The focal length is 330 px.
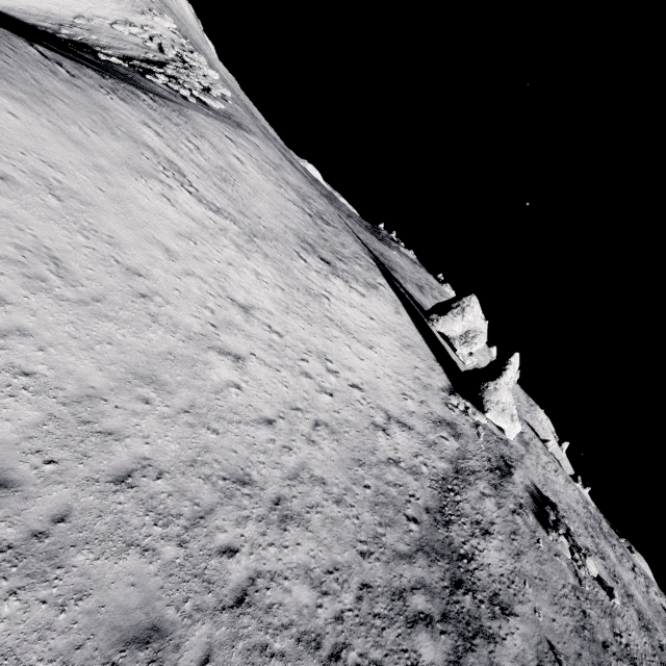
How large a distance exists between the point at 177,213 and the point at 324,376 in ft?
33.9

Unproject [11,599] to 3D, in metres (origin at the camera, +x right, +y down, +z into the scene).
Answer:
(-5.12, 4.26, 5.31)

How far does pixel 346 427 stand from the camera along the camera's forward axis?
16109 mm

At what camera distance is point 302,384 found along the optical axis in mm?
15484

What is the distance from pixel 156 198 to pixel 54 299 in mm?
7578

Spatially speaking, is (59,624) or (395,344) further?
(395,344)

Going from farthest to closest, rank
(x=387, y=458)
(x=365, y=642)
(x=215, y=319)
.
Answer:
(x=387, y=458) → (x=215, y=319) → (x=365, y=642)

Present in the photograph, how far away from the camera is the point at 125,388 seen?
9.00 meters

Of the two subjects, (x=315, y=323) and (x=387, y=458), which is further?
(x=315, y=323)

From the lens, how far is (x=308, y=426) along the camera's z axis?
14172mm

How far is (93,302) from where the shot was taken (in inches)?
377

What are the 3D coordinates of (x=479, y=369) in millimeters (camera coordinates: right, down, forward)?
(13865, 3503, 31578)

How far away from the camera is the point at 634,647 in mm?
19781

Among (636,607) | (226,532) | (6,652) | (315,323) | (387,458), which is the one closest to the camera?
(6,652)

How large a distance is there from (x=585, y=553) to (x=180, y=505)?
28454 mm

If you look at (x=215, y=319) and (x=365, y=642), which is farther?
(x=215, y=319)

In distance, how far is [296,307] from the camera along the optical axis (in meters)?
19.2

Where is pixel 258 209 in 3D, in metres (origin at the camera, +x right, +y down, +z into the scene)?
(-5.02, -8.32, 22.47)

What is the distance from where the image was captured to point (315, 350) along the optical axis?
59.6 feet

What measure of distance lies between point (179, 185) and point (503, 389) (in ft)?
95.0

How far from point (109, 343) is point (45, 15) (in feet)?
161

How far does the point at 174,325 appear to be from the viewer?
11656mm

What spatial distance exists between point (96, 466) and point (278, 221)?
20.1 metres
